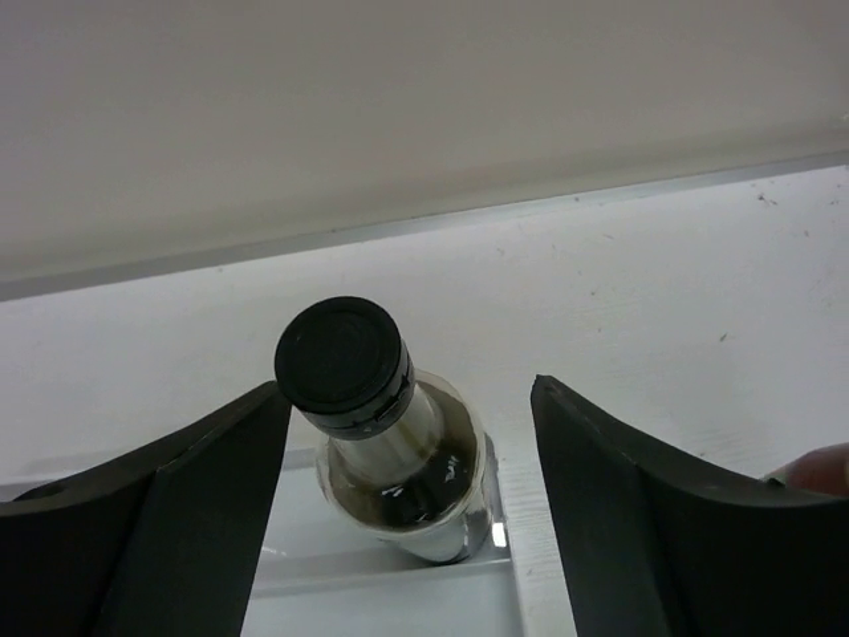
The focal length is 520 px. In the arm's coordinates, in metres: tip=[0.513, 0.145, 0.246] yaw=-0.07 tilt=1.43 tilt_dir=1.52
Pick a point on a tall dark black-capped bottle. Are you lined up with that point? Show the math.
Tall dark black-capped bottle: pixel (405, 447)
Spot straight below the gripper: (409, 390)
Gap right in the picture ~ -0.004 m
Gap up in the picture ~ -0.011 m
Picture right, in the arm's axes = (cos(yaw), sin(yaw)) = (cos(-0.07), sin(-0.07)) = (0.998, -0.070)
Picture up, in the arm's axes = (-sin(yaw), cos(yaw)) = (0.070, 0.998)
Move = gap right * picture right + gap up * picture up = -0.004 * (0.998, -0.070) + (-0.011) * (0.070, 0.998) = (-0.005, -0.011) m
Target = tip + move = (0.513, 0.145) + (-0.005, -0.011) = (0.508, 0.134) m
Length of the move = sqrt((-0.005)**2 + (-0.011)**2) = 0.012 m
Lined up (within 0.02 m)? 0.012 < 0.02, so yes
